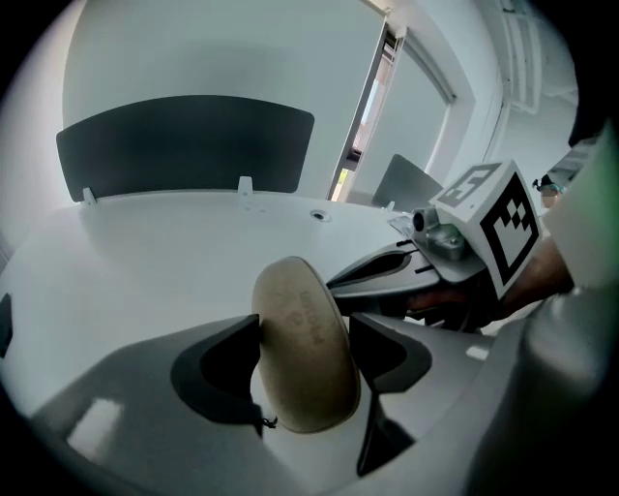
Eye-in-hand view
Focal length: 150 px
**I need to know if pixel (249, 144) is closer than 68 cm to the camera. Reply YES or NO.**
YES.

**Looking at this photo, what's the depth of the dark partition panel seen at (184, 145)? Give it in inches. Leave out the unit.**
9.6

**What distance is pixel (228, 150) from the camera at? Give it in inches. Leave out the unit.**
11.8

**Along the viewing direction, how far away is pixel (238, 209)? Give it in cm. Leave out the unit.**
33.1

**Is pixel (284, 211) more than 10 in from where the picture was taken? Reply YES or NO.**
YES.

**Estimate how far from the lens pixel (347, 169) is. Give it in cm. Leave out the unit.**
76.0

